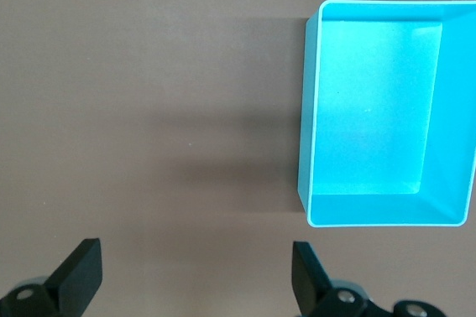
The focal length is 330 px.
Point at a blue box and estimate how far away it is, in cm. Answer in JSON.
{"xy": [395, 75], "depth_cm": 53.5}
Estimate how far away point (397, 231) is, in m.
0.589
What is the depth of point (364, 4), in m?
0.417
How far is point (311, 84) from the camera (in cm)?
47.2
